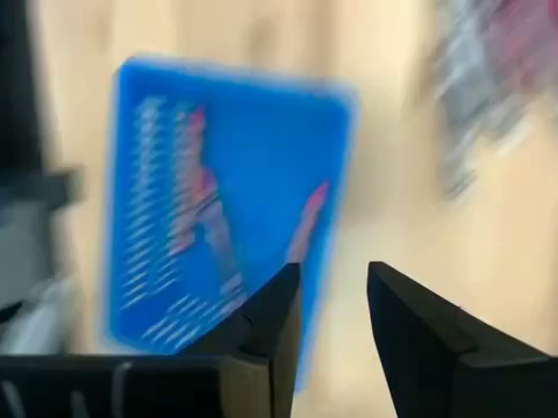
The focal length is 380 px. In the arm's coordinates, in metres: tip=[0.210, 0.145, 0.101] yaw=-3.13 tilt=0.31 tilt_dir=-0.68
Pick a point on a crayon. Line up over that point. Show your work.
Crayon: at (308, 221)
Going straight down, the gripper lands at: (370, 212)
Error right in the image: about -0.035 m
Error up in the image: about -0.006 m
Image right, in the arm's axes = (cos(yaw), sin(yaw)) = (cos(-3.13), sin(-3.13)) = (-1.000, -0.012)
Image up, in the arm's axes = (-sin(yaw), cos(yaw)) = (0.012, -1.000)
Move = error right * image right + error up * image up = -0.035 * (-1.000, -0.012) + (-0.006) * (0.012, -1.000) = (0.035, 0.006) m
Target = tip + move = (0.210, 0.145) + (0.035, 0.006) = (0.245, 0.151) m
Distance to move = sqrt(0.035^2 + 0.006^2) = 0.036 m
Lined up to begin with (within 0.02 m)? 0.036 >= 0.02, so no
